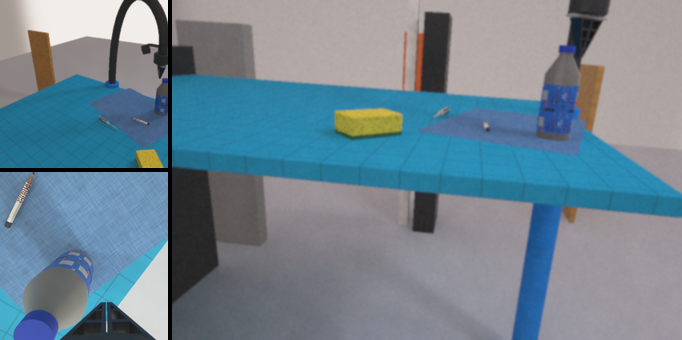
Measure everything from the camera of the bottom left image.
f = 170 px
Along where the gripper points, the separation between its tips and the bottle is 1.1 cm.
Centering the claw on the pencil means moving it 13.8 cm to the left and 9.8 cm up.
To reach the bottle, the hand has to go left.
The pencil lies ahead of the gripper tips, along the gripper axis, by 15.1 cm.
